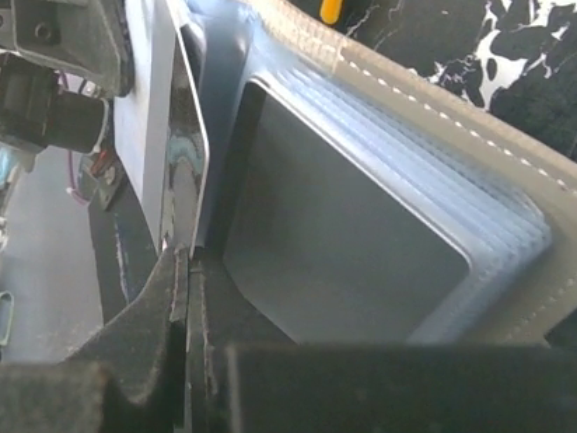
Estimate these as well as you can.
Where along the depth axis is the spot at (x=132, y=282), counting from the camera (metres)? 0.521m
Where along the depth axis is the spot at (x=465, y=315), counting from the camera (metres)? 0.105m
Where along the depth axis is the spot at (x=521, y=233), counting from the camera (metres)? 0.101m
